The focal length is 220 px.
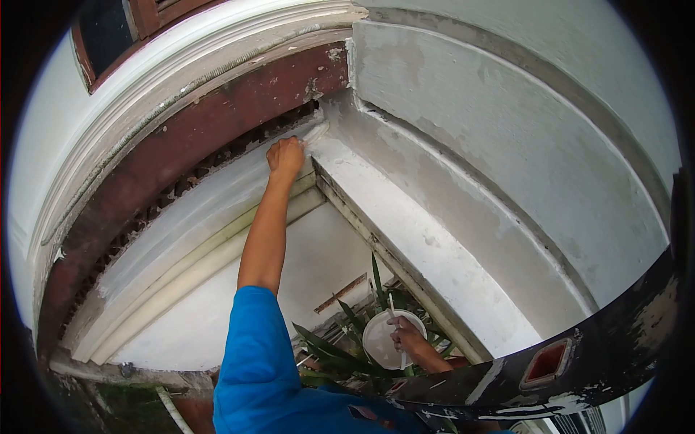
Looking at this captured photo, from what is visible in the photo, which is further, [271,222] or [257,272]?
[271,222]

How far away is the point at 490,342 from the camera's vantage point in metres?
0.312

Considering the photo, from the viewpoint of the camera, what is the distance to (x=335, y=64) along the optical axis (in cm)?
31.5

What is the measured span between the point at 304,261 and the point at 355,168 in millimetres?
829

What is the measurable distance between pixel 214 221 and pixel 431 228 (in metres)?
0.547

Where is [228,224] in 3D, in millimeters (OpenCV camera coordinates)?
(-344, 1, 575)

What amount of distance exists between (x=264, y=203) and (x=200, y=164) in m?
0.244

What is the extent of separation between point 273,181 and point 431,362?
1.566 feet

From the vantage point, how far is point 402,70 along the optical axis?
27.0cm

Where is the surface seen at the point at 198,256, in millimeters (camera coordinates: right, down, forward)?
(-482, 102, 595)

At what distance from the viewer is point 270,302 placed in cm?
30.6

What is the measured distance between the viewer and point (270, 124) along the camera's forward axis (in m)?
0.509

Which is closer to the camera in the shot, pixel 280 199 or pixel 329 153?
pixel 280 199

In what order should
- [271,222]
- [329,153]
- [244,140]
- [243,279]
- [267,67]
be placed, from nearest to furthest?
[267,67] < [243,279] < [271,222] < [244,140] < [329,153]

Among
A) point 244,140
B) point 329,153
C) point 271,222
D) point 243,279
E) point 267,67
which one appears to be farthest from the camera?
point 329,153

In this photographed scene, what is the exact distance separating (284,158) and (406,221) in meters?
0.288

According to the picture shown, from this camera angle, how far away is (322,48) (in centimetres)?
27.6

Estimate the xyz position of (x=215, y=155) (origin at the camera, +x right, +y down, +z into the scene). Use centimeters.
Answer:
(-33.6, -17.6, 47.4)

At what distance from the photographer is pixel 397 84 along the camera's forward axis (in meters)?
0.300

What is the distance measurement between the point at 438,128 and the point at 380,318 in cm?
53.3

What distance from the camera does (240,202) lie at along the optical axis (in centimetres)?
55.2

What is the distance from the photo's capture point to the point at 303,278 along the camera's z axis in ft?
4.564

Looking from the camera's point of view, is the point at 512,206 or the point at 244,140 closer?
the point at 512,206
